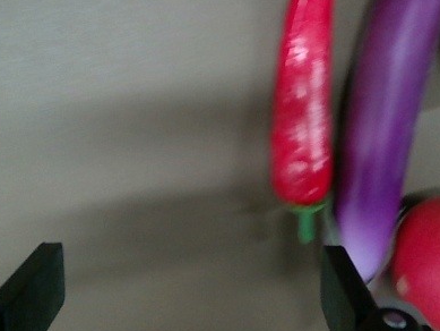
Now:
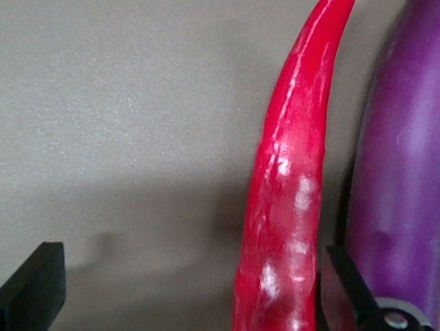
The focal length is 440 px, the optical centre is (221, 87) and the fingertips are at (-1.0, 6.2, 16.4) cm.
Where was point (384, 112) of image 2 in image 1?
[379, 33]
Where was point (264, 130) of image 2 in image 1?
[283, 32]
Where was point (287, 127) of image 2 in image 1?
[302, 28]
